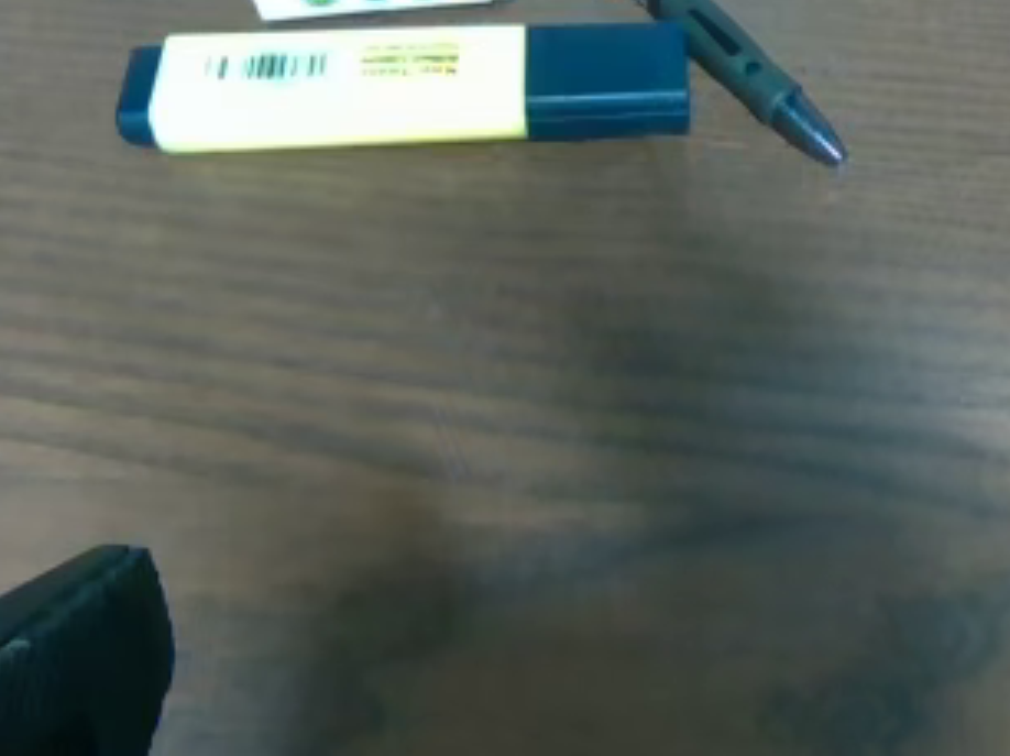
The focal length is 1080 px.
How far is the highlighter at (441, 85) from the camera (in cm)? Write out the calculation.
Real size ≈ 11.5 cm
Edges: (119, 96), (686, 78)
Size in the image = √((686 - 119)² + (96 - 78)²) = 567 px
Distance = focal length · real size / size in the image = 1080 · 11.5 / 567 = 21.9 cm
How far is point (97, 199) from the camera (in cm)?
21.7
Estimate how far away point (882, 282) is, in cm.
21.3
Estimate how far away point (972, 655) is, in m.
0.177
